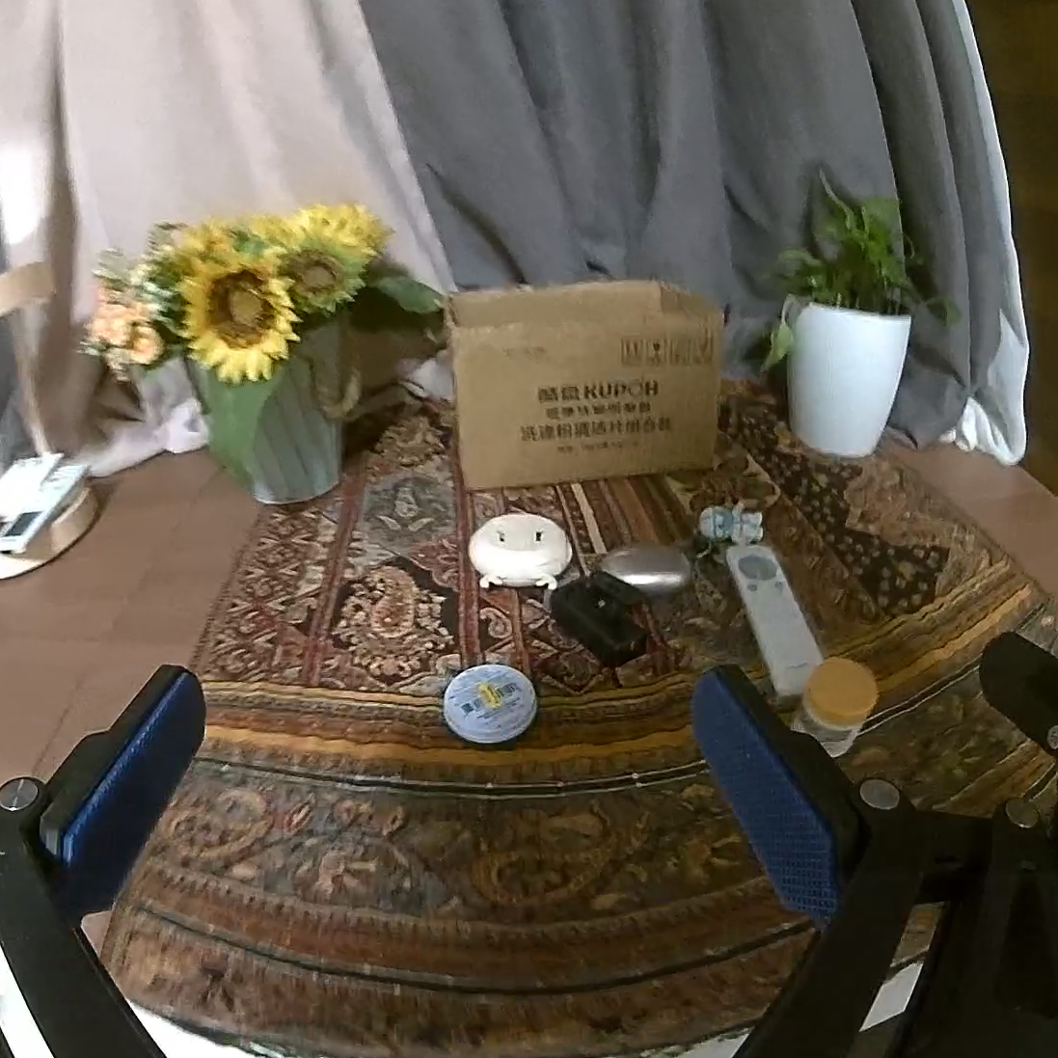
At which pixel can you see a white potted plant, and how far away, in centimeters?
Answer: (846, 377), 46.3 cm
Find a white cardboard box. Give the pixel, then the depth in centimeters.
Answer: can't see any white cardboard box
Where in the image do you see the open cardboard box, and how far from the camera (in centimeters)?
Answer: (585, 396), 46.8 cm
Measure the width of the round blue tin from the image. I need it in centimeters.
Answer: 5.0 cm
